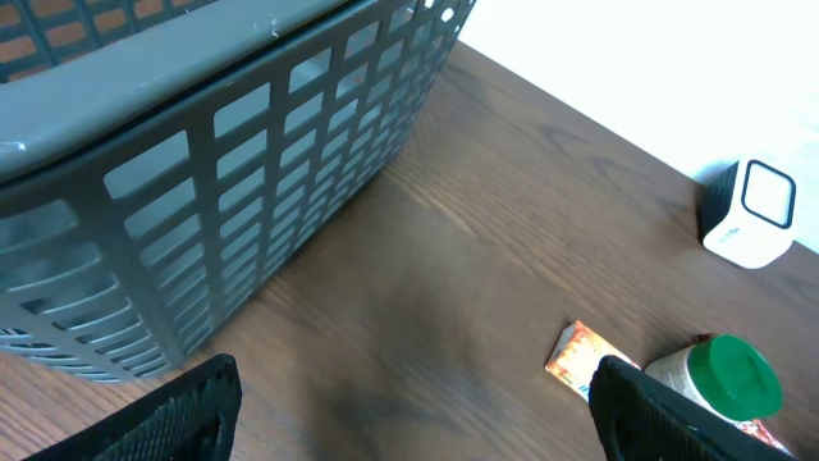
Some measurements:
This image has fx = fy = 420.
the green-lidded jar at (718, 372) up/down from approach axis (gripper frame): down: 0.173 m
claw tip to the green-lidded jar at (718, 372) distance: 0.347 m
